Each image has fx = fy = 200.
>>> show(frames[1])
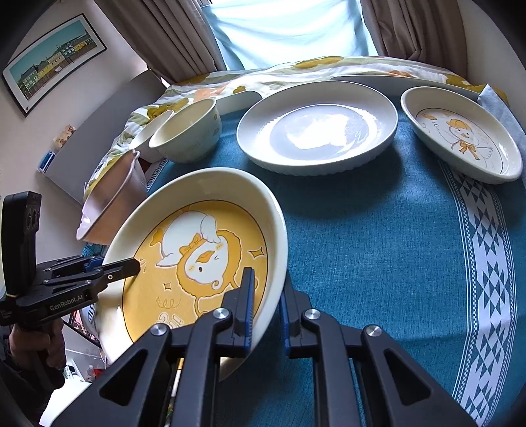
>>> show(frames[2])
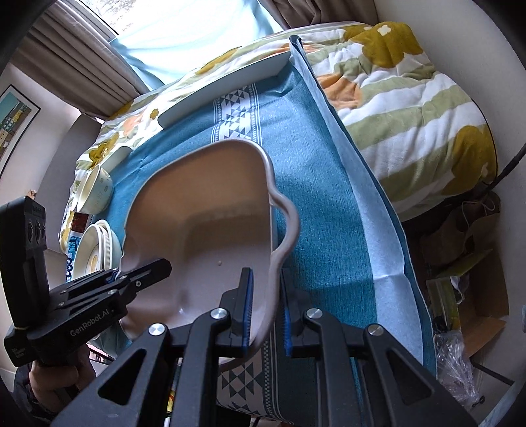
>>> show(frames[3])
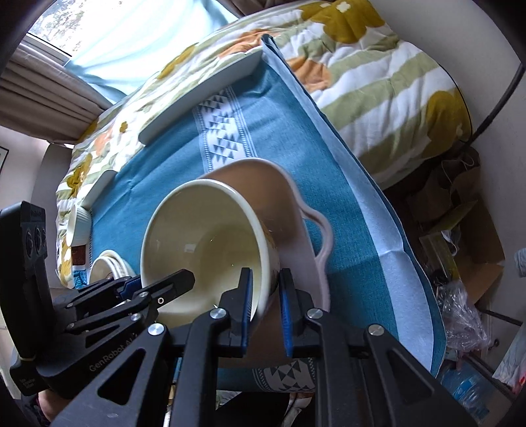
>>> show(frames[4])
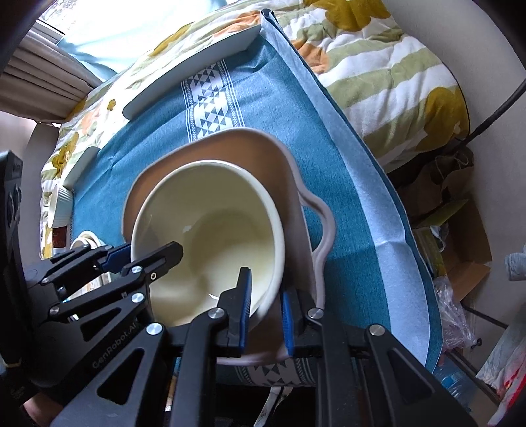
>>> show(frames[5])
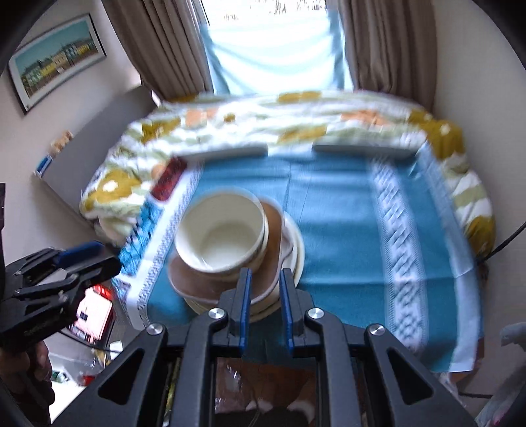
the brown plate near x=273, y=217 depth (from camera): 9.7 in
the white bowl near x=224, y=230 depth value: 11.2 in
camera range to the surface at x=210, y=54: 42.5 in
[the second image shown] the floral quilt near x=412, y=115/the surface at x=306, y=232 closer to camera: the surface at x=306, y=232
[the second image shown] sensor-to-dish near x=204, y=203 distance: 7.2 in
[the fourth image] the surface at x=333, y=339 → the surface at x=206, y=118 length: 9.4 in
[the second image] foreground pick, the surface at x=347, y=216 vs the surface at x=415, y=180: the surface at x=347, y=216
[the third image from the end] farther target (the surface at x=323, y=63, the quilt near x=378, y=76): the surface at x=323, y=63
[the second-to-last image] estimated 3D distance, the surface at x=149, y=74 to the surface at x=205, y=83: 28.3 in
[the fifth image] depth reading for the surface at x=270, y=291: 7.8 in
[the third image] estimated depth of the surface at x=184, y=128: 10.6 in
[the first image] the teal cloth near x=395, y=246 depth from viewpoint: 4.7 in
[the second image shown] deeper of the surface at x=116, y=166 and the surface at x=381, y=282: the surface at x=116, y=166
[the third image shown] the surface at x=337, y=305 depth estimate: 6.1 in
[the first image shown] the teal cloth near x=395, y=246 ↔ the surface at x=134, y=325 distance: 9.2 in
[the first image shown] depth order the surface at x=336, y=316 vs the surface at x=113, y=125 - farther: the surface at x=113, y=125
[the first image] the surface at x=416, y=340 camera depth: 3.3 in
